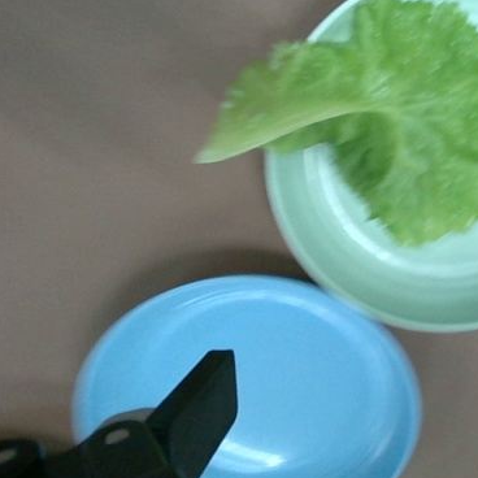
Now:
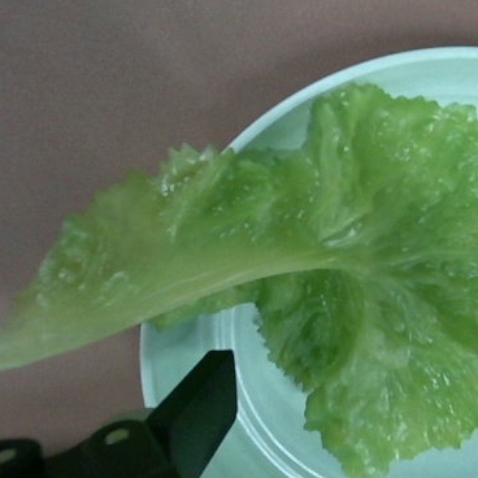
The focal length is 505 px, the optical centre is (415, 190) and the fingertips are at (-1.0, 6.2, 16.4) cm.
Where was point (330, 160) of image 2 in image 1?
[368, 43]
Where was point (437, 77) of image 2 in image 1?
out of view
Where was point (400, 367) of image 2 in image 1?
[422, 172]
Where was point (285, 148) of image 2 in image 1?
[339, 41]
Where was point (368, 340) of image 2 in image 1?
[400, 155]
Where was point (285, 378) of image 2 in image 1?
[353, 194]
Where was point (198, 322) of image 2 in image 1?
[298, 155]
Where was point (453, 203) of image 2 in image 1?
[449, 68]
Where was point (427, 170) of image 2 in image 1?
[430, 48]
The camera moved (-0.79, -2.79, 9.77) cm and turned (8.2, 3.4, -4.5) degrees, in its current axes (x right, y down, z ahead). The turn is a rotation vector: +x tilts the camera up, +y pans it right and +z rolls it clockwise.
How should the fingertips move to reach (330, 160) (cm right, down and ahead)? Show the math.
Match in image 1: (368, 43)
Lens distortion: small
Corrected for the turn = (368, 43) rotated by (-8.2, -3.4, 4.5) degrees = (348, 114)
Parallax in y = 114 − 160 = -46 px
Pixels from centre = 114 − 190 = -76 px
Depth = (focal length × move down − pixels from centre × move ahead) / parallax = (505 × (-2.79) − (-76) × 9.77) / (-46) = (-1408.95 − (-742.52)) / (-46) = -666.43 / (-46) = 14.5 cm
Right of the camera = (x − centre x) × depth / focal length = (330 − 415) × 14.5 / 505 = -2.4 cm
Down from the camera = (y − centre y) × depth / focal length = (160 − 190) × 14.5 / 505 = -0.9 cm
From the fingertips = (right, down, depth) − fingertips = (-2.4, -0.9, 14.5) − (-1.0, 6.2, 16.4) = (-1.4, -7.1, -1.9) cm
Between the fingers? no
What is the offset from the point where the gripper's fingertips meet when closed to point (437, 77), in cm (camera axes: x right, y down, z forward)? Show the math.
Match in image 1: out of view, so can't triangulate
Estimated depth ≈ 15.3 cm
Right of the camera = (x − centre x) × depth / focal length = (437 − 415) × 15.3 / 505 = 0.7 cm
Down from the camera = (y − centre y) × depth / focal length = (77 − 190) × 15.3 / 505 = -3.4 cm
From the fingertips = (right, down, depth) − fingertips = (0.7, -3.4, 15.3) − (-1.0, 6.2, 16.4) = (1.7, -9.6, -1.1) cm
Between the fingers? no
